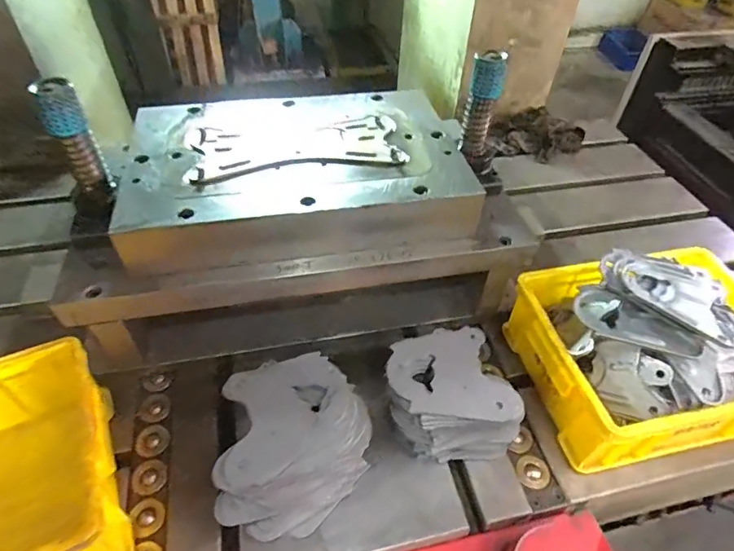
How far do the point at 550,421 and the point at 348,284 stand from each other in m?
0.358

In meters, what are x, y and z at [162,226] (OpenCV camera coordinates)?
(-0.240, -0.058, 0.546)

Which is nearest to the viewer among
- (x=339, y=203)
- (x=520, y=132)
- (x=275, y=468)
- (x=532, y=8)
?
(x=275, y=468)

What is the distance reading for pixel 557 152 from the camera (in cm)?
118.4

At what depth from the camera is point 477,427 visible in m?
0.577

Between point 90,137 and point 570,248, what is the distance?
0.890m

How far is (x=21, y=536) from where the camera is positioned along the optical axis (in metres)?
0.572

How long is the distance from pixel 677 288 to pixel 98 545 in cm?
79.8

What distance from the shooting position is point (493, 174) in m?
0.759

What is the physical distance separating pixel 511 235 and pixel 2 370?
704mm

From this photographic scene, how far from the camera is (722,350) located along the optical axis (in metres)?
0.609

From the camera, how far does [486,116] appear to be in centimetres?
69.7

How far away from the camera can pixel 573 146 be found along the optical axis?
1.198 meters

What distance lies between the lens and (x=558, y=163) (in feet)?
3.827

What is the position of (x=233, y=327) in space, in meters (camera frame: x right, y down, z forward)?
(-0.213, 0.083, 0.743)

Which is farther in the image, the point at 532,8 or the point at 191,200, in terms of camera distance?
the point at 532,8

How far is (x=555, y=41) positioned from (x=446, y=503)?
107.7 cm

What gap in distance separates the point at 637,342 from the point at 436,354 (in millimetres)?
265

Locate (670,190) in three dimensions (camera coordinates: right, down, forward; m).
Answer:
(0.735, -0.206, 1.129)

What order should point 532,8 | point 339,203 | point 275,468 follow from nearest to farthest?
point 275,468
point 339,203
point 532,8

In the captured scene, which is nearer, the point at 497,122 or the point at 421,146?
the point at 421,146

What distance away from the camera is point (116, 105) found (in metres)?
1.494

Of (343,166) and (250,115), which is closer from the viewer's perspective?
(343,166)
